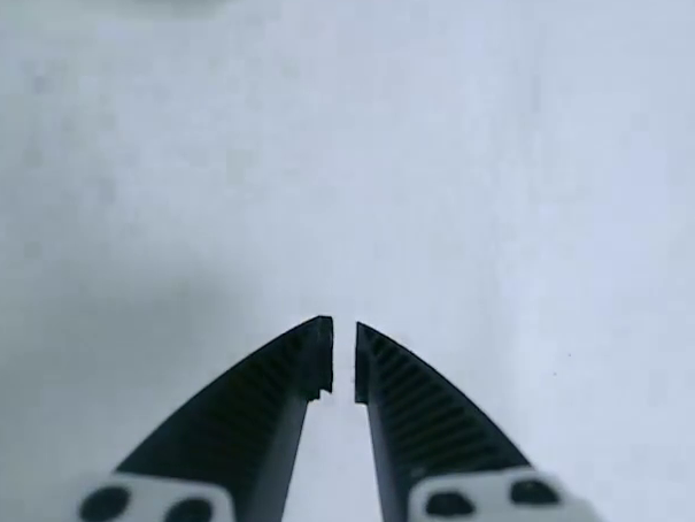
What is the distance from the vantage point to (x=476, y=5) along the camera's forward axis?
249 mm

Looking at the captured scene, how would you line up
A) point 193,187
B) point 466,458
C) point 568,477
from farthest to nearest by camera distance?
point 193,187, point 568,477, point 466,458

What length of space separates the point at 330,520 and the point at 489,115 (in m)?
0.182

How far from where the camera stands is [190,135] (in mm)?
229

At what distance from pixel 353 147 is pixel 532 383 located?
0.409 ft

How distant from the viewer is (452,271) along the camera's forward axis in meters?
0.217

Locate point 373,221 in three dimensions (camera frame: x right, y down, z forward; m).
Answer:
(0.011, -0.017, 0.221)

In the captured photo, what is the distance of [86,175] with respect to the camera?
0.223m

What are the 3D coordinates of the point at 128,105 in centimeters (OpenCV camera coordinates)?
(-9.6, -6.8, 23.1)

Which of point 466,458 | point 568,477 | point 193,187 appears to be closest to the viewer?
point 466,458

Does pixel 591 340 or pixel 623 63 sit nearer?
pixel 591 340

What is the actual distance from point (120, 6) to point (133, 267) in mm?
125

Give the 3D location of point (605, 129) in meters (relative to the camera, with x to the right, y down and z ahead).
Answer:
(0.119, -0.060, 0.235)

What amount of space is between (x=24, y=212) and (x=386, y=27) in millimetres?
178

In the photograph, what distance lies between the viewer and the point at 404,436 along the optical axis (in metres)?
0.092

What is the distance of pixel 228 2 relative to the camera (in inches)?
9.68

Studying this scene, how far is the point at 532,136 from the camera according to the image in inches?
9.17

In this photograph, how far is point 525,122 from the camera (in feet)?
0.770

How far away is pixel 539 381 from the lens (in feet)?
0.679

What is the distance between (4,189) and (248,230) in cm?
10.2

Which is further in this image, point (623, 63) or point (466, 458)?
point (623, 63)

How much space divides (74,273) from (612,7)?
0.902ft

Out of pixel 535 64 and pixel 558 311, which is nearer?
pixel 558 311
